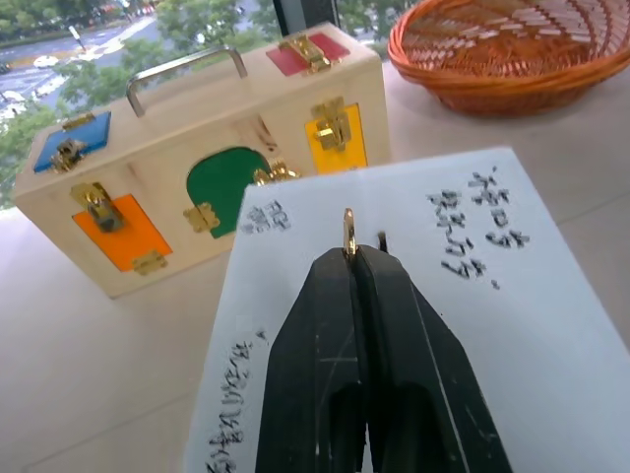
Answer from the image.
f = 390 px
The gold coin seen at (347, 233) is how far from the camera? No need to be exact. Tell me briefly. The distance between the lens and the gold coin seen at (347, 233) is 5 inches.
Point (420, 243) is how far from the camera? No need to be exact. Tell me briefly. The distance between the lens and point (420, 243) is 5 inches.
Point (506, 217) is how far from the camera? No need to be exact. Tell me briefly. The distance between the lens and point (506, 217) is 5 inches.
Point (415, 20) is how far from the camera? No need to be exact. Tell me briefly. The distance between the lens and point (415, 20) is 18 inches.
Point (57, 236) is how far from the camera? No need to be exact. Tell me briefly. The distance between the lens and point (57, 236) is 11 inches.
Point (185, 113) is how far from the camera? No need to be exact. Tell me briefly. The distance between the lens and point (185, 113) is 12 inches.
